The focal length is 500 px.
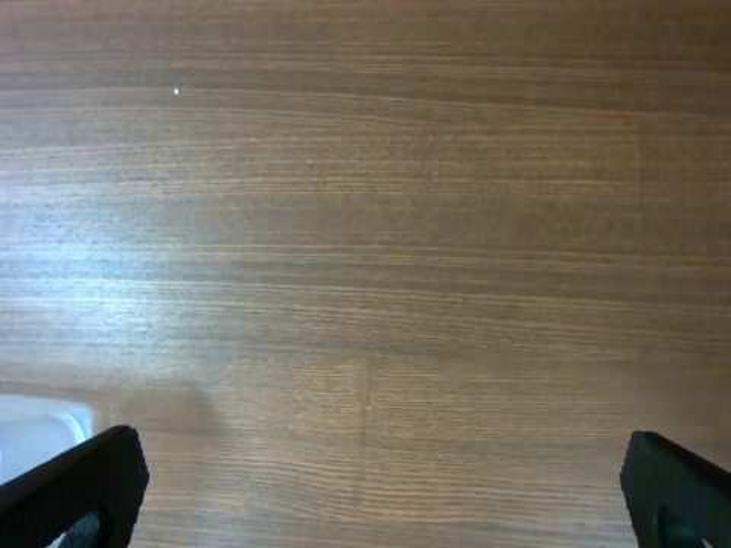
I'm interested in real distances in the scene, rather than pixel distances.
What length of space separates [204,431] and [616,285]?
0.275 m

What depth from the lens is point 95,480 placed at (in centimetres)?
8.1

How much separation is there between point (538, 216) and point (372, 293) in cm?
11.4

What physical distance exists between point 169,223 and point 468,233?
0.197m

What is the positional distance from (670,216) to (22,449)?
445 millimetres

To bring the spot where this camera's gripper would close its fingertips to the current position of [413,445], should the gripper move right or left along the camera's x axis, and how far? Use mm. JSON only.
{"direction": "right", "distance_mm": 26}

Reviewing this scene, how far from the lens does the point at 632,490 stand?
0.090 meters

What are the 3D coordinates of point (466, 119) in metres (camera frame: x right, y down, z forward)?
(0.065, -0.098, 0.312)

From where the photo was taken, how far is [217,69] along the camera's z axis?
33.6 centimetres

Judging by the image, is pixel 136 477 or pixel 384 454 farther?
pixel 384 454

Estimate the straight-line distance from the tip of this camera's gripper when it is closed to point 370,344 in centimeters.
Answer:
21.8

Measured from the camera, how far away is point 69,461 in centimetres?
7.7

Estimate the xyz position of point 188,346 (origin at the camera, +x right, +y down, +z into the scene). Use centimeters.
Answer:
(-11.6, 4.7, 32.8)

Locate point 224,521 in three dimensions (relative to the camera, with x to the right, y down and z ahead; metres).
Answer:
(-0.090, 0.158, 0.319)

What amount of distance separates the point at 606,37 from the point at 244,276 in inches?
10.89

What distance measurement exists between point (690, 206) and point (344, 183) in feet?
0.702

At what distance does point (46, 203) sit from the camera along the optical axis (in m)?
0.347

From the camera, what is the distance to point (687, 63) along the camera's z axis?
0.295 metres

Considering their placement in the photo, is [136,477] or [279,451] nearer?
[136,477]

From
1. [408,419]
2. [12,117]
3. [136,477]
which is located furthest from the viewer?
[12,117]

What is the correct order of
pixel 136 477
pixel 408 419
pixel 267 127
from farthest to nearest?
1. pixel 267 127
2. pixel 408 419
3. pixel 136 477

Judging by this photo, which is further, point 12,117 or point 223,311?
point 12,117

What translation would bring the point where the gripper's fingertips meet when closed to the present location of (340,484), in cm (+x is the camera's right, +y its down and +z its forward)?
(-1.9, 9.8, 21.5)

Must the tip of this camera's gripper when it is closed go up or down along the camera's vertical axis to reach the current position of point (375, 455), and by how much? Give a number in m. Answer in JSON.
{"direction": "down", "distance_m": 0.079}

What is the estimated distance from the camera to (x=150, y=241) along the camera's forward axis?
33.6 cm

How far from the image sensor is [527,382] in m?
0.298

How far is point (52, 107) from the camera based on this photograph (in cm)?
35.0
